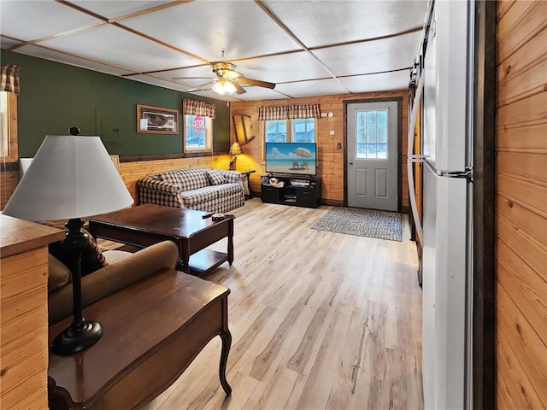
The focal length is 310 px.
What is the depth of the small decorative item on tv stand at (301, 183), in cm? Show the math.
Endpoints: (290, 182), (309, 183)
Real size: about 40.3 cm
Apparent size = sqrt((309 - 290)^2 + (183 - 182)^2) = 19 px
Depth = focal length * real size / apparent size = 310 * 40.3 / 19 = 657.5 cm
